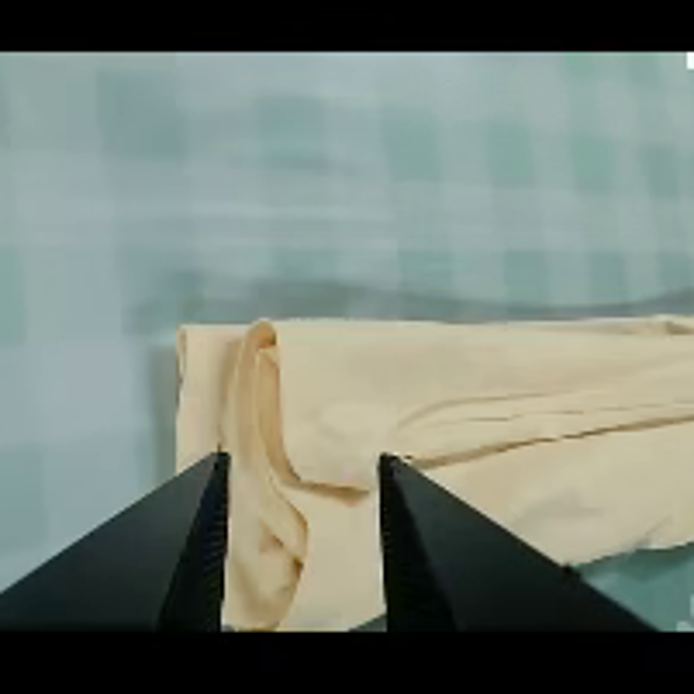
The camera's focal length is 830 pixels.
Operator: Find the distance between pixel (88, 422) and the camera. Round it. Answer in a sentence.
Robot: It's roughly 33 centimetres from the lens.
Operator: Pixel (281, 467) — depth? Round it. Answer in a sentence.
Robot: I'd estimate 35 centimetres.
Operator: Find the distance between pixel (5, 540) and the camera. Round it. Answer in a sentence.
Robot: I'd say 31 centimetres.
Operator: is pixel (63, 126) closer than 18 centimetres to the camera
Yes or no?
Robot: No
